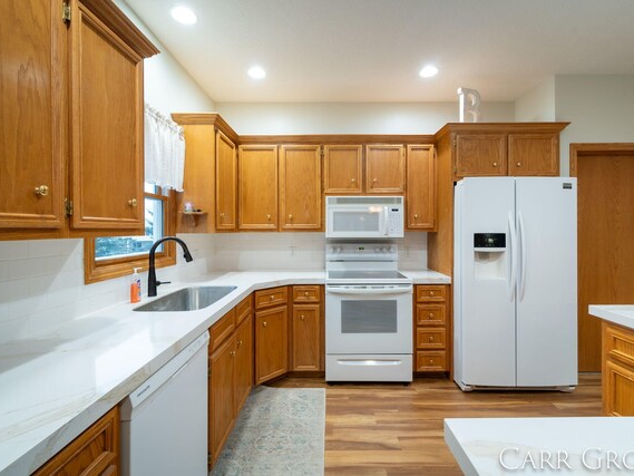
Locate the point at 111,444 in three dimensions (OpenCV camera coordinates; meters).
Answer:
(-0.58, 0.58, 0.89)

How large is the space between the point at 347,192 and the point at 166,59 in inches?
73.5

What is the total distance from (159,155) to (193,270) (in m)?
1.12

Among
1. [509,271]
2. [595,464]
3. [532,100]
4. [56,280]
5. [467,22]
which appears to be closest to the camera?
[595,464]

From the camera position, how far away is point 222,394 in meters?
1.78

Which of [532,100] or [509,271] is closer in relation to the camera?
[509,271]

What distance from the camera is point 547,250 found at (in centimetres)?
245

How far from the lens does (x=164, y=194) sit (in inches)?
95.2

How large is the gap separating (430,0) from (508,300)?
2.25 metres

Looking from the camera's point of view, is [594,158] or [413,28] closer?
[413,28]

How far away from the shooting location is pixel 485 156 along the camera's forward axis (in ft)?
8.92

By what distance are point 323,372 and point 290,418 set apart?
73 cm

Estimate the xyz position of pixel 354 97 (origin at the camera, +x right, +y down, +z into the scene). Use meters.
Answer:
(0.41, -1.49, 3.23)

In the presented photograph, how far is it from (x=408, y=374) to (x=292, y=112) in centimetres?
290

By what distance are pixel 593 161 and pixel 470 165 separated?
4.07 ft

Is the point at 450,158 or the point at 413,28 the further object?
the point at 450,158

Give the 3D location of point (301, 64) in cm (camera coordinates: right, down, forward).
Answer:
(-12, -147, 259)

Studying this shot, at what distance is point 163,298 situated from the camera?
2058mm

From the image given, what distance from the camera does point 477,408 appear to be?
2.33 metres

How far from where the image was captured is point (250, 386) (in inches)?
97.1

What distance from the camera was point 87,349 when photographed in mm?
1154

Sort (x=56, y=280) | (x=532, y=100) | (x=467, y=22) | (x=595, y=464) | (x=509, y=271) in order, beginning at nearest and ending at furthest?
(x=595, y=464), (x=56, y=280), (x=467, y=22), (x=509, y=271), (x=532, y=100)

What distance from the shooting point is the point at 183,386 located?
1.28 m
